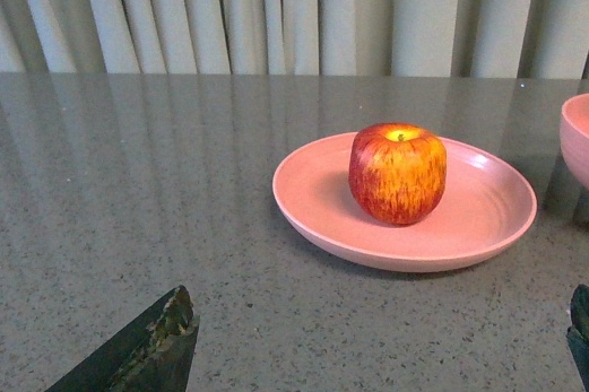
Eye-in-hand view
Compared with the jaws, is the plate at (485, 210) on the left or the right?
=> right
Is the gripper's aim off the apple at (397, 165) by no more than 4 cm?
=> no
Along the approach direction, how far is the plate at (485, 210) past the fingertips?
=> 22.0 cm
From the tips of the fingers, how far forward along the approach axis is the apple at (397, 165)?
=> 18.9 cm
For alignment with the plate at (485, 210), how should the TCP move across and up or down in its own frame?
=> 10.9 cm to the right, 11.4 cm down
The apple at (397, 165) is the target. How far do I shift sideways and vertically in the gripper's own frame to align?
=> 3.3 cm to the right, 6.0 cm down
